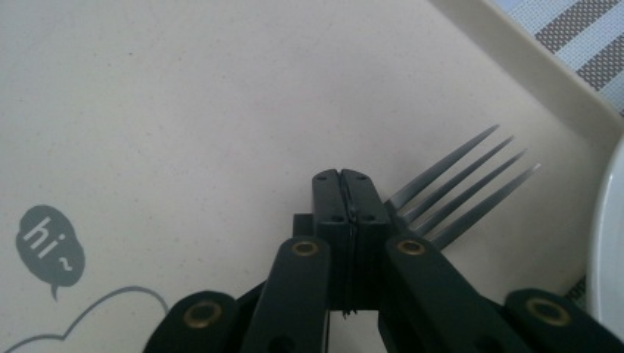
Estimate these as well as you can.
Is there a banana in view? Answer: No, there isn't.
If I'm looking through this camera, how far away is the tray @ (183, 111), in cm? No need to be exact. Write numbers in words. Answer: thirteen centimetres
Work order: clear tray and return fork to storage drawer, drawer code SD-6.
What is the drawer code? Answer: The drawer code is SD-6.
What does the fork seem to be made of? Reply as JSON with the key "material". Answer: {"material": "metal"}
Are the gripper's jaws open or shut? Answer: The gripper's jaws are shut.
